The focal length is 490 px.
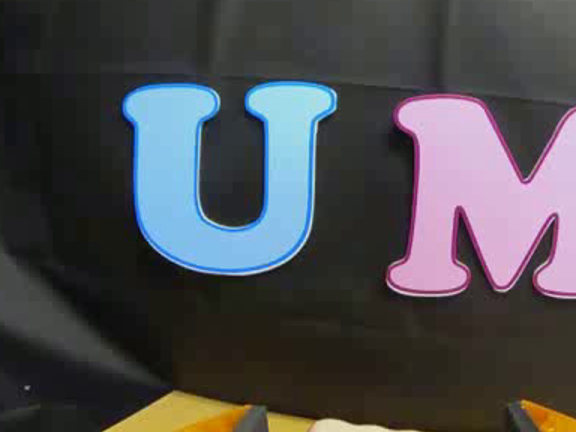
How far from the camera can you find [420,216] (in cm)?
64.7

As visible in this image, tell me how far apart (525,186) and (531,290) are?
0.567ft

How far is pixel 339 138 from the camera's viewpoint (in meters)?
0.664

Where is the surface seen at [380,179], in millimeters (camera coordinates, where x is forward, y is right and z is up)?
(660, 126, 57)

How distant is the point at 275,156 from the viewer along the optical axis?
68.3 centimetres

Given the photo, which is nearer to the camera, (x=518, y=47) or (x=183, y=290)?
(x=518, y=47)

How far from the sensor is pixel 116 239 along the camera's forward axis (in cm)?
77.6

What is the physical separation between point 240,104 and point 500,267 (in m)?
0.455

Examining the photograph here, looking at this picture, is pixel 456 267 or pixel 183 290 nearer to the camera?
pixel 456 267

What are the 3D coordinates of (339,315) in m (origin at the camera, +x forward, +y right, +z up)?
(0.709, 0.072, -0.169)

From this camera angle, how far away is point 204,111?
695mm

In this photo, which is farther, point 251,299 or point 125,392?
point 125,392

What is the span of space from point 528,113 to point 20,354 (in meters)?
1.020

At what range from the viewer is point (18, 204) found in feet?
2.648

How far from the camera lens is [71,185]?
2.532 feet

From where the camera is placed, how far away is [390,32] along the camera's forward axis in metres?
0.633

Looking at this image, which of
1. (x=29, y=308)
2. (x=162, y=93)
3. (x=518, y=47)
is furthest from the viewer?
(x=29, y=308)

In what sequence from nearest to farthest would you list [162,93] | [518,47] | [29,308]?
[518,47], [162,93], [29,308]

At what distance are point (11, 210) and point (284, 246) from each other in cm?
53.6

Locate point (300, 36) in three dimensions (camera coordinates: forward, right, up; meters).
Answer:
(0.658, 0.009, 0.290)

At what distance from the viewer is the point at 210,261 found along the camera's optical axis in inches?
28.79

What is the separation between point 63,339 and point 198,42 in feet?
2.167

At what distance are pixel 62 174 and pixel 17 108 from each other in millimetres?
174
